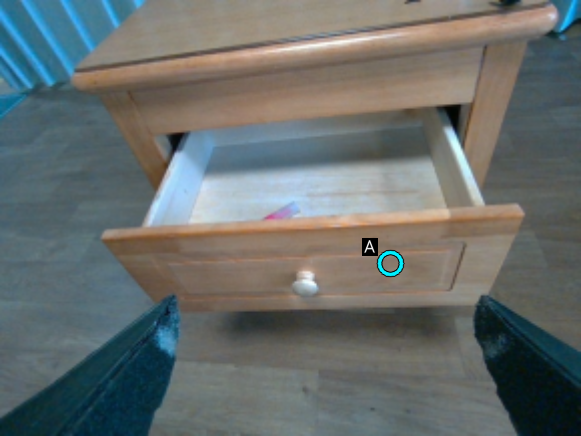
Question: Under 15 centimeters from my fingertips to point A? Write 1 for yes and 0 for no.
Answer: 0

